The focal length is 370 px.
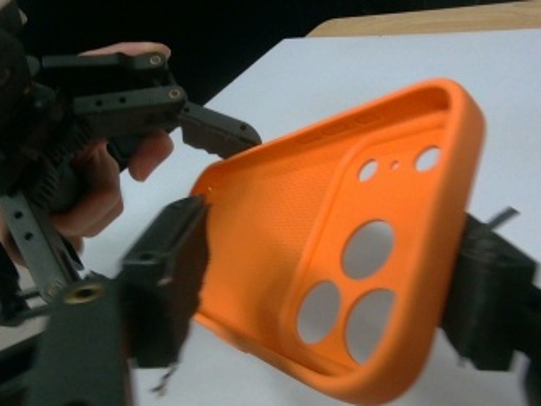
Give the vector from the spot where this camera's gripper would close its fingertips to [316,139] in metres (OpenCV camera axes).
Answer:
(0.008, -0.029, 0.022)

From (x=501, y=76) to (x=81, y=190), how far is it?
1.110 ft

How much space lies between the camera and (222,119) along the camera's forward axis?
168mm

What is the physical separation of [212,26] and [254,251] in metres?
1.176

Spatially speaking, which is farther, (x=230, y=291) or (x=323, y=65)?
(x=323, y=65)

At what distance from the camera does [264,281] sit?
129mm

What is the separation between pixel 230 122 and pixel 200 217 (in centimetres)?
8.3

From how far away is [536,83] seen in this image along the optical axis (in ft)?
0.947

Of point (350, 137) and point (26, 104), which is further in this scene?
point (26, 104)

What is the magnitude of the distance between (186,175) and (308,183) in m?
0.324

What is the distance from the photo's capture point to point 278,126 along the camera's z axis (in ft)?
1.387

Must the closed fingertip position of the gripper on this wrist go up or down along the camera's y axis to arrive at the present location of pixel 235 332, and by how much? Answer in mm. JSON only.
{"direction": "down", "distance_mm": 37}

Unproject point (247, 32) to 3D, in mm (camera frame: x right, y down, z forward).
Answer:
(-78, -584, 1257)

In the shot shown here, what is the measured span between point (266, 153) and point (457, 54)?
1.016 ft

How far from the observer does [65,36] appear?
880mm

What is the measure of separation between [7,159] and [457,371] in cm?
22.1

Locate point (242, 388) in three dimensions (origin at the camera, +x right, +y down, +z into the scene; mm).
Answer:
(-17, 112, 222)

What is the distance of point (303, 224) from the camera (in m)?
0.126

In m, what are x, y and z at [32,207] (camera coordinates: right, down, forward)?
(-0.094, 0.002, 0.144)

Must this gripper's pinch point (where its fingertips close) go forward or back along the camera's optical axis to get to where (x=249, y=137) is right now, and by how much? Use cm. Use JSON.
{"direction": "forward", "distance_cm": 5.4}

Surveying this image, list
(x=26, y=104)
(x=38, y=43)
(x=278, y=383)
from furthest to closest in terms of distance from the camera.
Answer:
(x=38, y=43) > (x=278, y=383) > (x=26, y=104)

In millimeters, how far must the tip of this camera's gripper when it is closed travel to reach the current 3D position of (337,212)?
13

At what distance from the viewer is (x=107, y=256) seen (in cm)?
38.9

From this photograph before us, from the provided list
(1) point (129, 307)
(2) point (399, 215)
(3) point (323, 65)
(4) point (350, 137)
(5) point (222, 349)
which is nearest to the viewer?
(1) point (129, 307)

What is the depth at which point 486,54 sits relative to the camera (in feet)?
1.130

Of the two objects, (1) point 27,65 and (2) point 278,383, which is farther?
(2) point 278,383

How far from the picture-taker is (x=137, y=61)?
0.174 m
